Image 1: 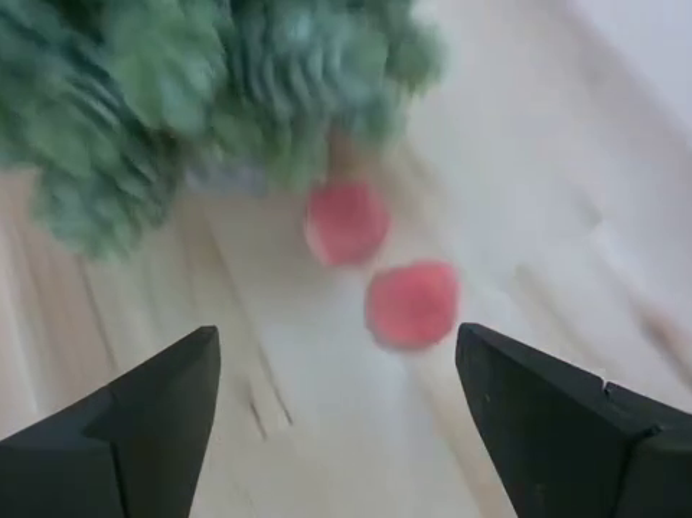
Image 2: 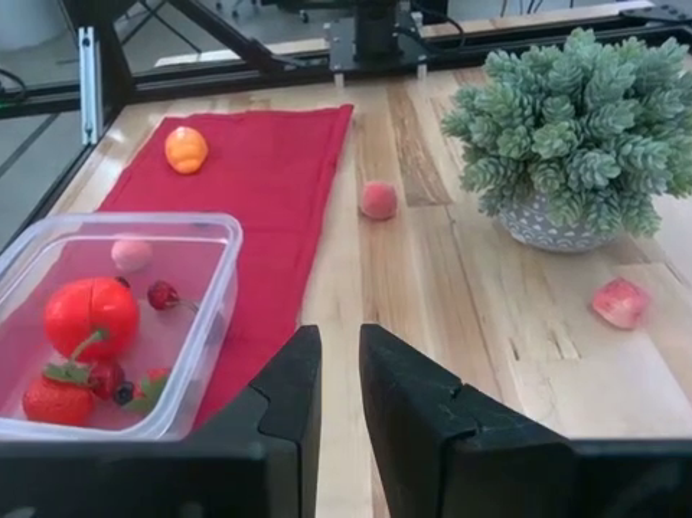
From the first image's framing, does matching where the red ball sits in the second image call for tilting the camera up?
No
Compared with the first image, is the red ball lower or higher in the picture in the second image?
Higher
